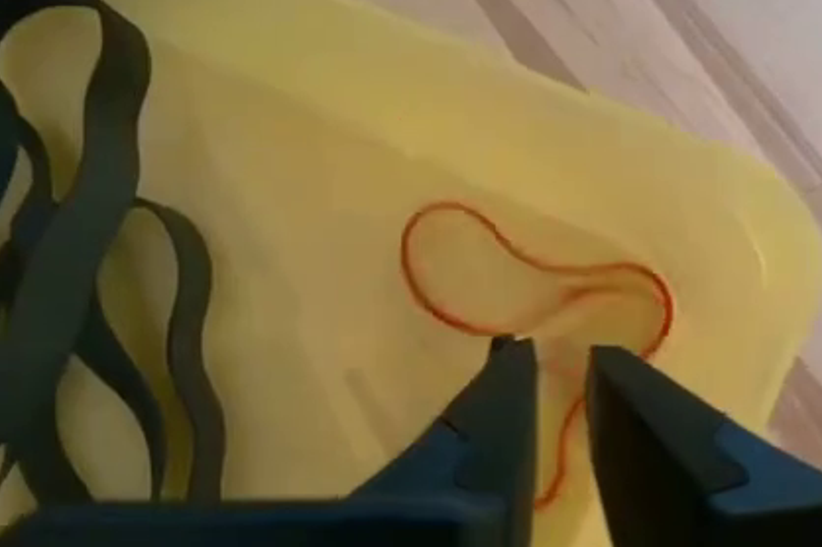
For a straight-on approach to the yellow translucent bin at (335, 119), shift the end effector 61mm left and 26mm up.
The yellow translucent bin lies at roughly 189mm from the camera.
